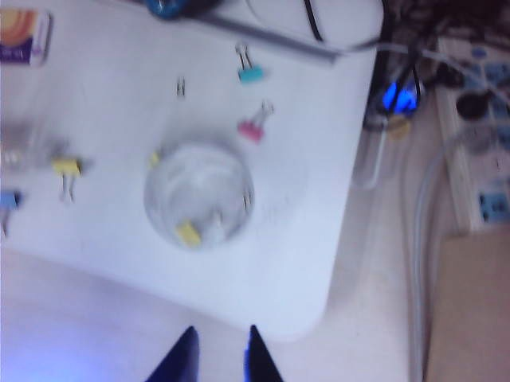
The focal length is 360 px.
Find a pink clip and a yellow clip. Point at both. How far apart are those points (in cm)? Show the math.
Pink clip: pixel (250, 129), depth ≈ 39.7 cm
Yellow clip: pixel (185, 231), depth ≈ 37.8 cm
Gap in the image plane ≈ 12.9 cm
Depth gap = 39.7 - 37.8 = 1.9 cm
Total distance = sqrt(gap in the image plane^2 + depth gap^2) = sqrt(12.9^2 + 1.9^2) = 13.0 cm
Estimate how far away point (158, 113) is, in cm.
40.4
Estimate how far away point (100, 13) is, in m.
0.426
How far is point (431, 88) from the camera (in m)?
0.490
